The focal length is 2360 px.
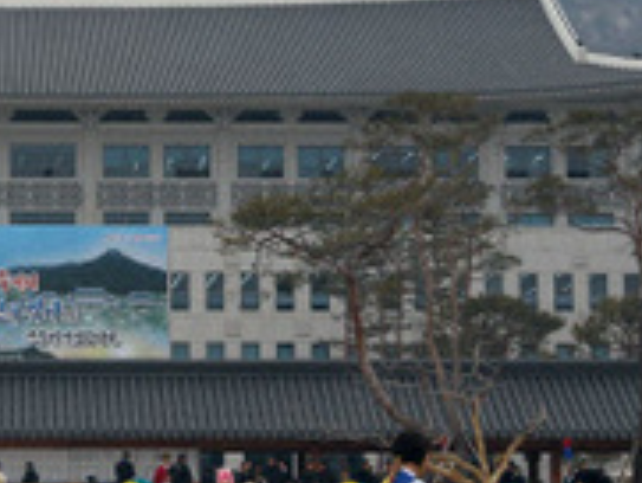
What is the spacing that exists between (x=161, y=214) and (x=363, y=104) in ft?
20.0

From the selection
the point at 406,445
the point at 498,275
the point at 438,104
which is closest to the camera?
the point at 406,445

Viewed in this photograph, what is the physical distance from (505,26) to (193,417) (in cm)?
2183

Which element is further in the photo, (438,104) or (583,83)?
(583,83)

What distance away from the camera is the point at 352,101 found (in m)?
60.8

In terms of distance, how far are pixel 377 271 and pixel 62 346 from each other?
8228 millimetres

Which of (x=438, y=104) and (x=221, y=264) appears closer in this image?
(x=438, y=104)

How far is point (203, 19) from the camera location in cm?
6515

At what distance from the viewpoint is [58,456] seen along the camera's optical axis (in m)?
50.8

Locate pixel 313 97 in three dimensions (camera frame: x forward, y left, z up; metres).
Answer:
(60.51, 0.19, 3.65)

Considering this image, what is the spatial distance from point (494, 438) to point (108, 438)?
747 cm

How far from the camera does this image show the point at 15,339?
48931 millimetres

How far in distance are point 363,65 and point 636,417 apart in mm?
18548

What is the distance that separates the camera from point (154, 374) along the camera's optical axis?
48.4 m

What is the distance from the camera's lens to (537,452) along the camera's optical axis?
4689cm

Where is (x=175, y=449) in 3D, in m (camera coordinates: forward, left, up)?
(47.70, 2.92, -4.18)

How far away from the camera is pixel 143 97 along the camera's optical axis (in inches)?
2378

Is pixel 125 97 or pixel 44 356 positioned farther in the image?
pixel 125 97

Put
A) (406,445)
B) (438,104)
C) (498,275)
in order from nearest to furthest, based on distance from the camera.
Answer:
(406,445), (438,104), (498,275)

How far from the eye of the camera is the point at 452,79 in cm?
6242

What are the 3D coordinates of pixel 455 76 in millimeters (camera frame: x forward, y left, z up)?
(62714, -3493, 4318)

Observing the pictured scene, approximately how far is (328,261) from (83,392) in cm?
590

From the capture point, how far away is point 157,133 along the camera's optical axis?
62.6 metres
